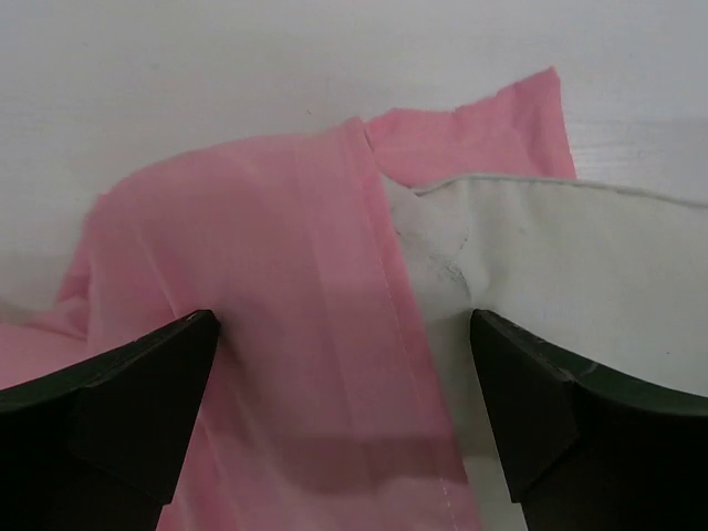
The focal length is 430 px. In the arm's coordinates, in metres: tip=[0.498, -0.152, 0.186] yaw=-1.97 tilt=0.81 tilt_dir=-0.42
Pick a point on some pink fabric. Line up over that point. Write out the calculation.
Pink fabric: at (323, 430)
Where the gripper would land: (340, 315)
Error right in the picture ≈ -0.007 m
Error up in the picture ≈ -0.041 m
Picture right, in the arm's axes = (cos(yaw), sin(yaw)) = (cos(-1.97), sin(-1.97)) = (-0.389, -0.921)
Picture up, in the arm's axes = (-sin(yaw), cos(yaw)) = (0.921, -0.389)
Move = error right * picture right + error up * picture up = -0.007 * (-0.389, -0.921) + (-0.041) * (0.921, -0.389) = (-0.035, 0.022) m
New position = tip + move = (0.498, -0.152) + (-0.035, 0.022) = (0.463, -0.130) m
Distance to move = sqrt((-0.035)^2 + 0.022^2) = 0.041 m
Lined up already (within 0.02 m)? 0.041 >= 0.02, so no
